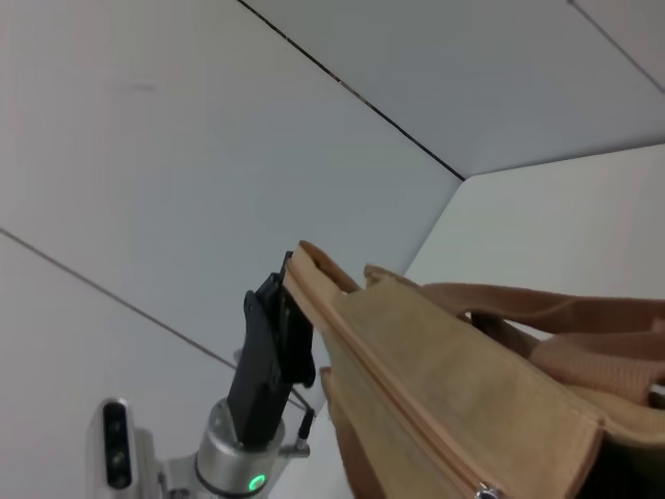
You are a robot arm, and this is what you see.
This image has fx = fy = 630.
Between pixel <420, 206> and pixel <29, 152>, which is further from where the shot was taken?
pixel <420, 206>

Need depth of pixel <191, 100> from the camera. Measure in cm. Roughly is fine. Leave out the unit.
79

Is pixel <556, 56> farther from the camera than pixel <41, 465>? Return a boolean.
False

Estimate the camera's range to pixel <208, 237>. Measure in cm. Roughly is fine. Leave out the unit.
81

How much distance separates the camera from pixel <145, 167>, in cm? Roughly is fine. Leave out the unit.
78

Pixel <208, 237> is how far from pixel <145, 167>, in cm? Roughly is fine. Leave out the unit.
11

